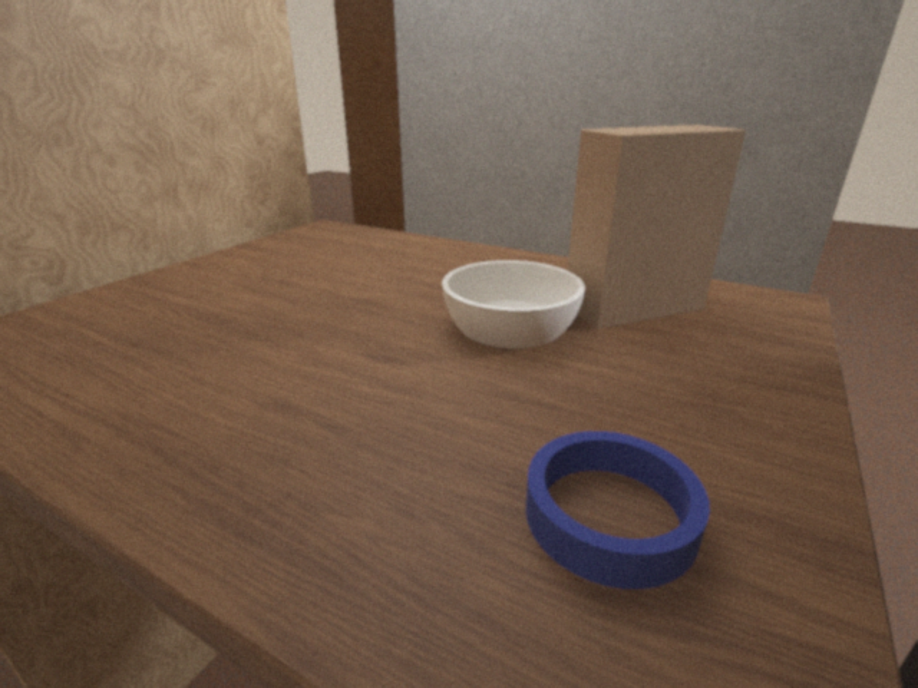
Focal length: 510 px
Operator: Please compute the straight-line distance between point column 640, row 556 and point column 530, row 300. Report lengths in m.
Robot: 0.35 m
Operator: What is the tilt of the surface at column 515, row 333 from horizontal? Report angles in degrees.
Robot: 68 deg
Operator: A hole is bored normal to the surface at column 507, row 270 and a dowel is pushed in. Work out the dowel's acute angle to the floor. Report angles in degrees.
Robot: 10 deg
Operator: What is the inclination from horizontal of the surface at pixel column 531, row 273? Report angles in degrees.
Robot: 81 deg
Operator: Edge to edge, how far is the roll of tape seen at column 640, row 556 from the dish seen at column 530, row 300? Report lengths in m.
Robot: 0.14 m
